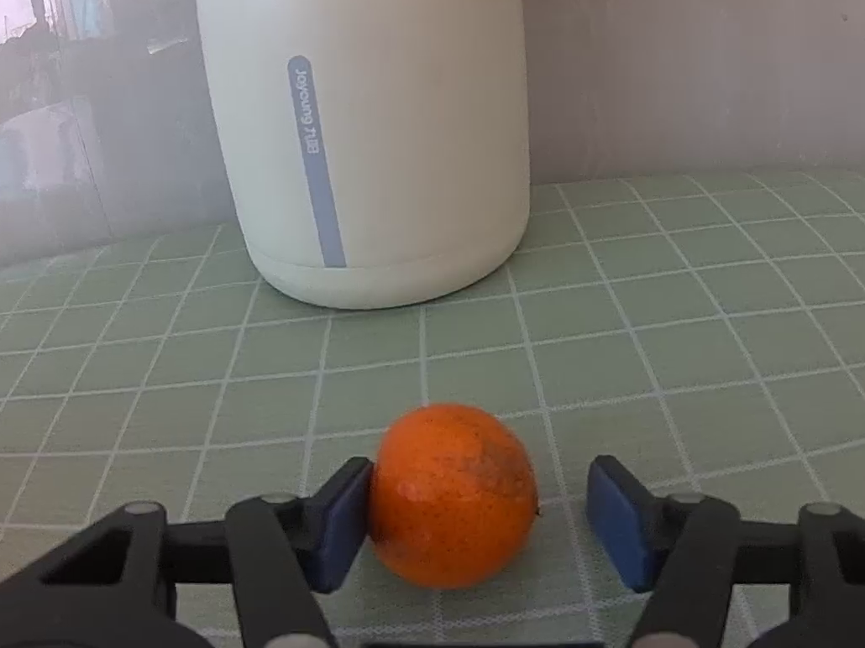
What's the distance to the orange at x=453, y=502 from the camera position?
4.8 inches
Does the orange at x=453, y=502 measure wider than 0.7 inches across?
yes
